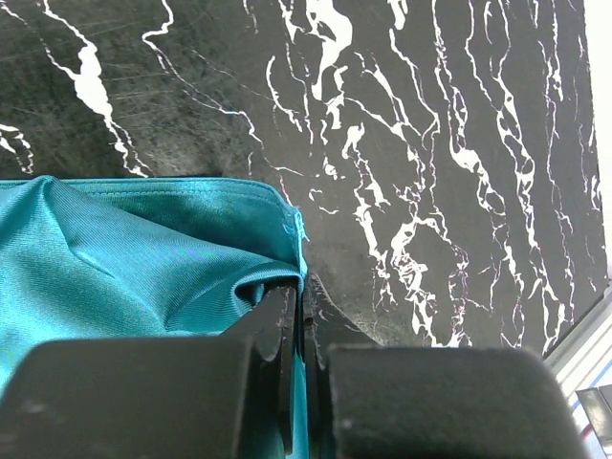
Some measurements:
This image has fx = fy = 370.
Using depth, how far is pixel (510, 273) from the cloth at pixel (143, 258) (centimeters)? -> 30.0
what is the distance from camera to pixel (164, 134) minus the distance to the cloth at pixel (143, 258)
(Unit: centimeters) -> 2.3
Which of these is closer to the viewer: pixel (556, 174) or pixel (421, 124)? -> pixel (421, 124)
What distance separates pixel (556, 174) from pixel (310, 234) (centimeters)? -> 25.8
How far is pixel (510, 273) from where the picture was taken (centimeters)? -> 32.4
Which of these two is further from the camera: pixel (310, 234), pixel (32, 64)? -> pixel (310, 234)
Give me the direct distance from pixel (68, 282) to pixel (164, 134). (Unit: centimeters) -> 7.6
